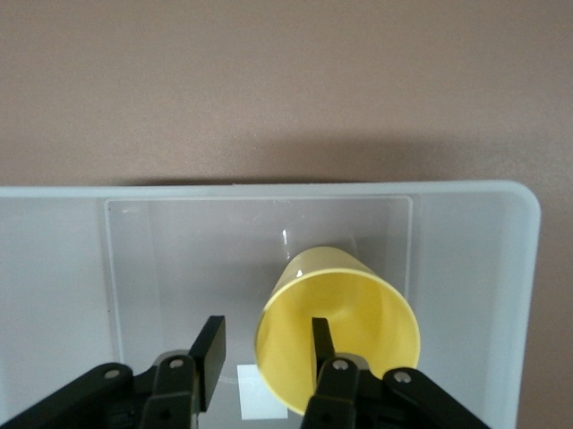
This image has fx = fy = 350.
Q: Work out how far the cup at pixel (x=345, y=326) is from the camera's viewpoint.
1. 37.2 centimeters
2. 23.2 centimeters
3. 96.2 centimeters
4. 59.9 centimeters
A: 2
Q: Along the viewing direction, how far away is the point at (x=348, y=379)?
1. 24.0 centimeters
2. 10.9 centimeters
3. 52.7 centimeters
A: 2
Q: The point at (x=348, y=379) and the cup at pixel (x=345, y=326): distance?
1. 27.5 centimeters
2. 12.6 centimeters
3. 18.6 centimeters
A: 2
